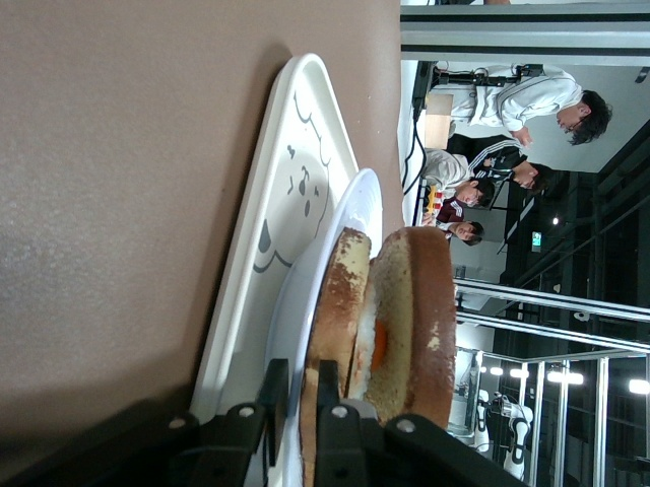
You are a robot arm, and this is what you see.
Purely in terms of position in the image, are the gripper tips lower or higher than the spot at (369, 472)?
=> higher
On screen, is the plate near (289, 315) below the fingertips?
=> no
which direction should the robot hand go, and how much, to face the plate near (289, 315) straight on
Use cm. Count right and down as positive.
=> (-0.8, -2.8)
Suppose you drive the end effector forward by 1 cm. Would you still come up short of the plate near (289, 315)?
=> yes
